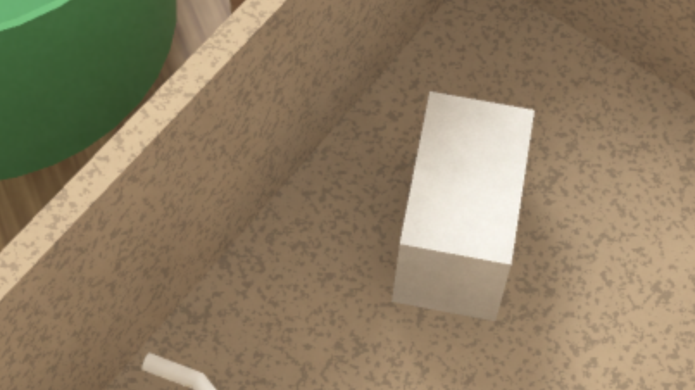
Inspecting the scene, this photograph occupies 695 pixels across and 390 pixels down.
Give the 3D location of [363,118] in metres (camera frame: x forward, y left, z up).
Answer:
(0.607, -0.006, 0.030)

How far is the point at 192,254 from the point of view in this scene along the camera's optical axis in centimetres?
54.6

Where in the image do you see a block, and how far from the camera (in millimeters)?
(463, 206), 536 millimeters

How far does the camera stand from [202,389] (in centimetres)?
49.5

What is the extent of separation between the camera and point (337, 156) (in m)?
0.598

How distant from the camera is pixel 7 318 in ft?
1.457

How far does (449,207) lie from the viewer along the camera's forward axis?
0.536m

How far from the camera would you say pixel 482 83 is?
0.617 metres

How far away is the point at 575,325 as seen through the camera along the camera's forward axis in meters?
0.565

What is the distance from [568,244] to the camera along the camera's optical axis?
0.582 m
